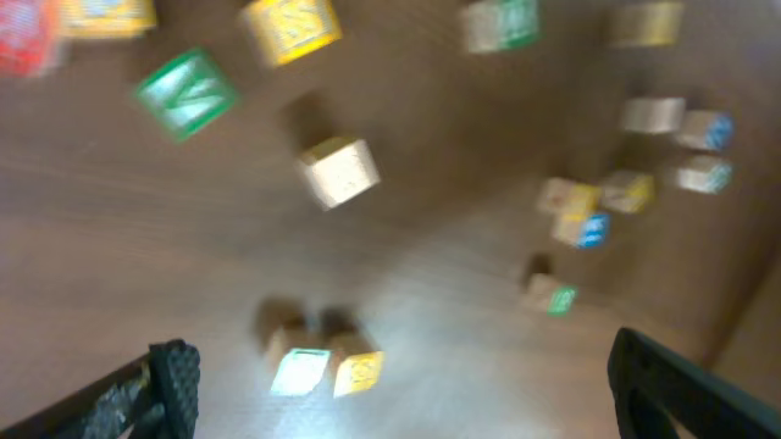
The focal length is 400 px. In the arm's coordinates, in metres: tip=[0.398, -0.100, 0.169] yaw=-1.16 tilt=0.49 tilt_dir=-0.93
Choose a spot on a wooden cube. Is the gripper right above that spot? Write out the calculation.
Wooden cube: at (337, 164)
Spot straight below the gripper: (255, 184)
Offset right in the picture ≈ 0.044 m
Offset up in the picture ≈ 0.015 m
Picture right, in the arm's axes = (cos(yaw), sin(yaw)) = (cos(-1.16), sin(-1.16)) = (0.399, -0.917)
Picture up, in the arm's axes = (-sin(yaw), cos(yaw)) = (0.917, 0.399)
Move = offset right × picture right + offset up × picture up = 0.044 × (0.399, -0.917) + 0.015 × (0.917, 0.399) = (0.031, -0.034) m
New position = tip + move = (0.398, -0.100) + (0.031, -0.034) = (0.429, -0.134) m
Length of the move = √(0.031² + (-0.034)²) = 0.046 m
Lined up (within 0.02 m)? 0.046 ≥ 0.02, so no
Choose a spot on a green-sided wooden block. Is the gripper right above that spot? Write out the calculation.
Green-sided wooden block: at (186, 93)
Spot straight below the gripper: (255, 184)
Offset right in the picture ≈ -0.031 m
Offset up in the picture ≈ 0.056 m
Picture right, in the arm's axes = (cos(yaw), sin(yaw)) = (cos(-1.16), sin(-1.16)) = (0.399, -0.917)
Picture up, in the arm's axes = (-sin(yaw), cos(yaw)) = (0.917, 0.399)
Move = offset right × picture right + offset up × picture up = -0.031 × (0.399, -0.917) + 0.056 × (0.917, 0.399) = (0.039, 0.051) m
New position = tip + move = (0.398, -0.100) + (0.039, 0.051) = (0.437, -0.049) m
Length of the move = √(0.039² + 0.051²) = 0.064 m
Lined up (within 0.02 m)? 0.064 ≥ 0.02, so no
